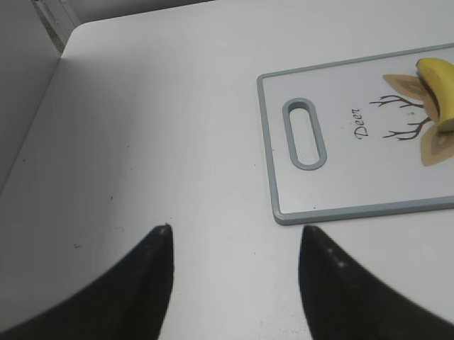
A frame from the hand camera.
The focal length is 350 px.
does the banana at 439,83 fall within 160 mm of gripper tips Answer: No
